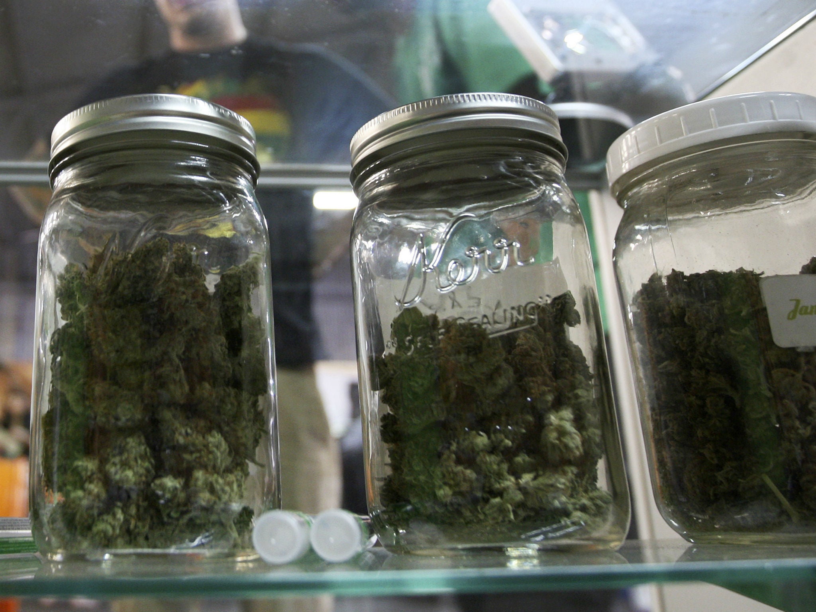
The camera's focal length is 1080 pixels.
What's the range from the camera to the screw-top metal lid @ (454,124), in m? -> 0.447 m
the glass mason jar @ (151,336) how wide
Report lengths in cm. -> 9.4 cm
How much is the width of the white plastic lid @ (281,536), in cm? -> 2.0 cm
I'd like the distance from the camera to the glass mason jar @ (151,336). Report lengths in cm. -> 42.3 cm
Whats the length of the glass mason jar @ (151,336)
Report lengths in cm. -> 18.2 cm
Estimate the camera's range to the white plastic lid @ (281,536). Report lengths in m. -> 0.388 m
